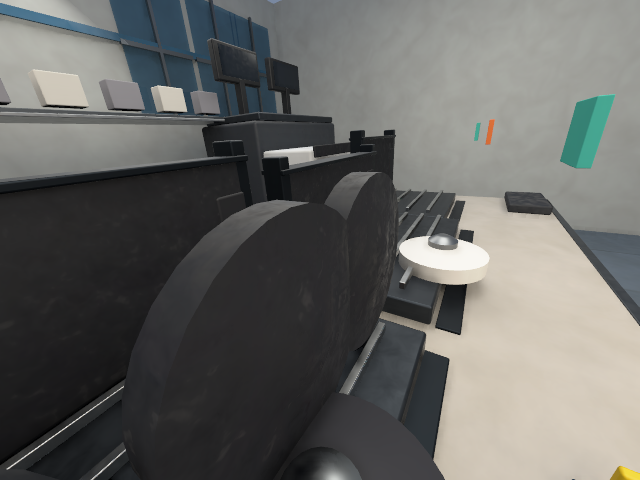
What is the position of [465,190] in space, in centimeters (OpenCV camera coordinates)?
(251.1, -85.4, 433.9)

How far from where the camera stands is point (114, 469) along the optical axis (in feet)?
1.516

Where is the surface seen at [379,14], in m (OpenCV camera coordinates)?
(0.972, -3.683, 4.106)

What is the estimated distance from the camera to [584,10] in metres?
3.034

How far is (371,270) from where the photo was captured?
57.6 centimetres

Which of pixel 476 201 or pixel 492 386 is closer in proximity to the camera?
pixel 492 386

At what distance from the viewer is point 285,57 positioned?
519.0 centimetres

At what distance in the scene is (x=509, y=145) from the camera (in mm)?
3830

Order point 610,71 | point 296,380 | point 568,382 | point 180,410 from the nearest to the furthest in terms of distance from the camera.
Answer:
point 180,410 → point 296,380 → point 568,382 → point 610,71

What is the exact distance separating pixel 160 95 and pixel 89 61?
1312 millimetres

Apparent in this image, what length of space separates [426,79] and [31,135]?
16.877ft

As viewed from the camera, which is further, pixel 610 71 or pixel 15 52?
pixel 610 71

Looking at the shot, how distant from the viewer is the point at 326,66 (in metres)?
4.827

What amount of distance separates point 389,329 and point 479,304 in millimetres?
460

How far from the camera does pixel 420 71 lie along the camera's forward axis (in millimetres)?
4086

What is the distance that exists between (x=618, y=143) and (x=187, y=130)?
5.966 meters

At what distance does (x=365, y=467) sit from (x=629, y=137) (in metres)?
5.057

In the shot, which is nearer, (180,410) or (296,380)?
(180,410)

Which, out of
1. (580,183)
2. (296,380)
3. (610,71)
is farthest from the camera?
(580,183)

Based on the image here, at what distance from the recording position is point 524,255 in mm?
1333

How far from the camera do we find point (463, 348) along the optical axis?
790 mm

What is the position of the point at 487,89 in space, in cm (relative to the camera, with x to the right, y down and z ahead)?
(249.0, -223.8, 373.8)

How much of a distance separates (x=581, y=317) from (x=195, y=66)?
5.031 metres
